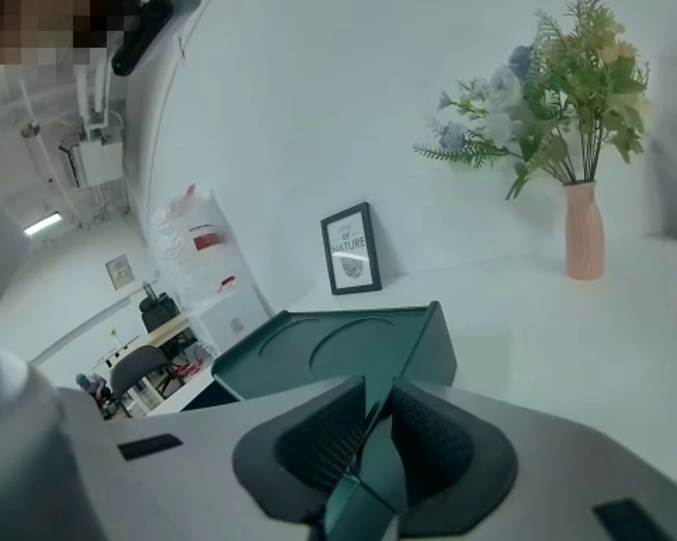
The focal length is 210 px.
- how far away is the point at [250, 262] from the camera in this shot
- 93.4 cm.
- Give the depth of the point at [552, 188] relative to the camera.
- 23.4 cm.
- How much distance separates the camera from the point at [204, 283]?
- 90.8 cm.
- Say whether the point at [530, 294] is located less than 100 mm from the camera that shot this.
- No.
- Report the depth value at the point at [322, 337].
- 21.8 cm.
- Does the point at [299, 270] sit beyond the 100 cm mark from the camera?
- No.
